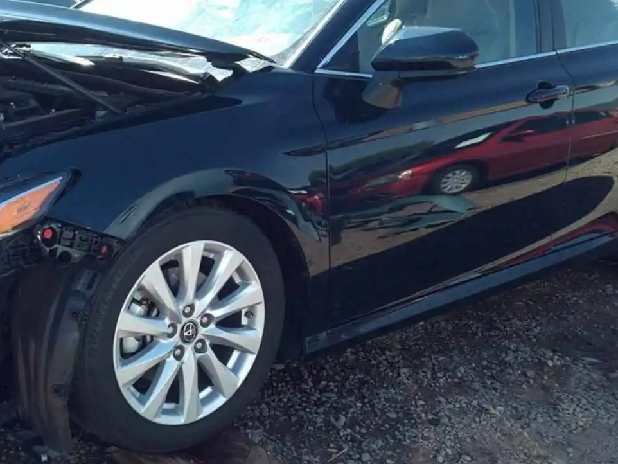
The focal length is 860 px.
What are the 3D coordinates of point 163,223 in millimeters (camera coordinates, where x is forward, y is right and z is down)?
(2435, -416, -23)

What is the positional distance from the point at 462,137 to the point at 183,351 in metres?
1.36

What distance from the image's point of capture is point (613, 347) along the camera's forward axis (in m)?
3.98

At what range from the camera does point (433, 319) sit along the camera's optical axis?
3784 millimetres

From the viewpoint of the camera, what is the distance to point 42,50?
8.65 ft

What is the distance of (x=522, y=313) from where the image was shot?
4.26 metres

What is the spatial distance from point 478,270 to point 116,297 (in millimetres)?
1679

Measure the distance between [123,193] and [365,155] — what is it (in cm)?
94

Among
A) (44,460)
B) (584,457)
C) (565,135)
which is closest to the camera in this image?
(44,460)

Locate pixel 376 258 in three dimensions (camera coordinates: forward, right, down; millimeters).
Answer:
(3056, 228, 95)

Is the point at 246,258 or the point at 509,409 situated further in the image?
the point at 509,409

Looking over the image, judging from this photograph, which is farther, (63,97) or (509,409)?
(509,409)

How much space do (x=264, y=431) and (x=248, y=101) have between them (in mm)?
1148

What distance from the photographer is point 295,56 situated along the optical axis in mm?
2929

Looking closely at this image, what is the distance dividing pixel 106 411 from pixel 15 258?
52 centimetres

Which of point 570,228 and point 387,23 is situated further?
point 570,228

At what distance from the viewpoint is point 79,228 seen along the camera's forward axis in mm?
2247

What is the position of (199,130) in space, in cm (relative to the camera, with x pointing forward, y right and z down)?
(257, -33, -30)

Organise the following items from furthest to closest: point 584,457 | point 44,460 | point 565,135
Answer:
point 565,135 → point 584,457 → point 44,460

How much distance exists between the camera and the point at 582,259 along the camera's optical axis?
4.11 metres

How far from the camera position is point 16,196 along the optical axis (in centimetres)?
215

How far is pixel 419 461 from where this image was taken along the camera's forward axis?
2931mm

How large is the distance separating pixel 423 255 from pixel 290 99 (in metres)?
0.81
